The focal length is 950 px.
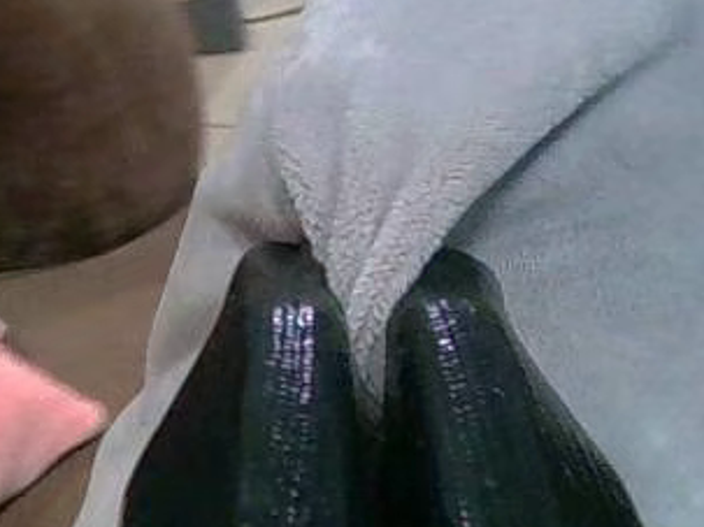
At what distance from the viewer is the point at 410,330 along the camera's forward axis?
7.5cm

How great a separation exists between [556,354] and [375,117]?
0.033m

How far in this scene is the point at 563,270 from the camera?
109mm

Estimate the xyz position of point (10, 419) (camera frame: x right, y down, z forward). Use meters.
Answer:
(-0.154, 0.070, 0.425)

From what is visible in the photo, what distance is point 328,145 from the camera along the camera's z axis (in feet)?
0.327

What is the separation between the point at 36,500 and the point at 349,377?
1.344 ft

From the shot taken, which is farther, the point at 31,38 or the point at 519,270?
the point at 31,38

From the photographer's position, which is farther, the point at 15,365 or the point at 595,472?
the point at 15,365

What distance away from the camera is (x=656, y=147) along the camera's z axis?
0.114 metres

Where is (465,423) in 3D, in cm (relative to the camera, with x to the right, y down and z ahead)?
(0.8, 1.1, 6.7)

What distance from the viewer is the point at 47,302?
56.1cm

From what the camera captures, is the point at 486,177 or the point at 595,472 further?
the point at 486,177

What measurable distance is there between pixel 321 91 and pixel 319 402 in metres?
0.049

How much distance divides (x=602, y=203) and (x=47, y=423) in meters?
0.379

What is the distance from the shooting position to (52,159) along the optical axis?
1.763ft

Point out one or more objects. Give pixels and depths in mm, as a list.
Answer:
- grey pillow [612,89]: 111 mm

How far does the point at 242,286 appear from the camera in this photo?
0.266ft

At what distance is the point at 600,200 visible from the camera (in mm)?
111
